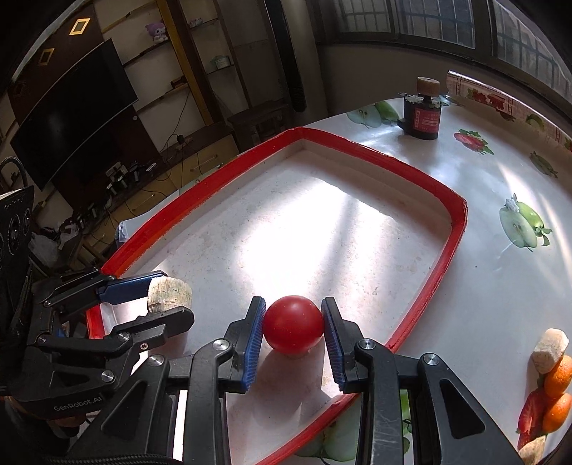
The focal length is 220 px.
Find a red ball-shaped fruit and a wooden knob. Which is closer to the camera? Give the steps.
Red ball-shaped fruit: pixel (294, 327), depth ≈ 10.1 cm
Wooden knob: pixel (428, 86), depth ≈ 18.8 cm
Comparison: 10.1 < 18.8
Closer to the camera: red ball-shaped fruit
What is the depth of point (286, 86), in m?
1.485
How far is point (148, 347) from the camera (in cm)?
9.5
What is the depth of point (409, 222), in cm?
16.6
